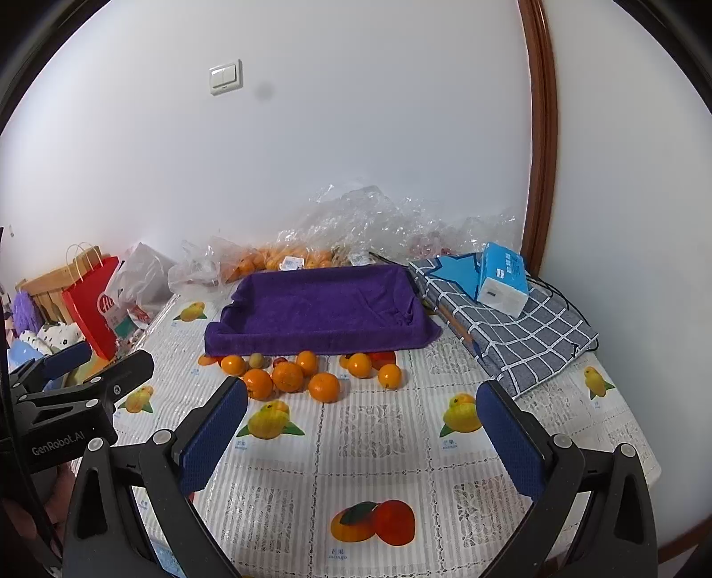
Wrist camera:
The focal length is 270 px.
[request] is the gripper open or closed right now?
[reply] it's open, with the two jaws spread wide apart.
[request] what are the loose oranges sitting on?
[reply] they're on a table covered with a fruit-print cloth.
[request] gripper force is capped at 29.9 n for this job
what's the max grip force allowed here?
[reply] 29.9 n
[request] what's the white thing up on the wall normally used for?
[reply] switching lights on and off
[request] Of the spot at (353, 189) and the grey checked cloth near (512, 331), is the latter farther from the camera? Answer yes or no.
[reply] No.
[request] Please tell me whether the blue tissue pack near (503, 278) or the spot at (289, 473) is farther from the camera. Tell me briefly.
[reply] That's the blue tissue pack near (503, 278).
